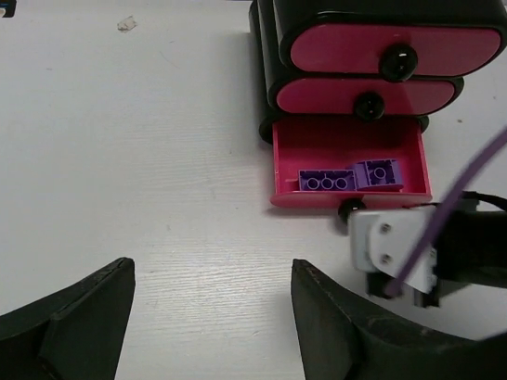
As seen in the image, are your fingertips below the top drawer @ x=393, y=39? yes
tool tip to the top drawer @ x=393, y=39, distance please 0.267 m
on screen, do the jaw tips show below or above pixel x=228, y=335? above
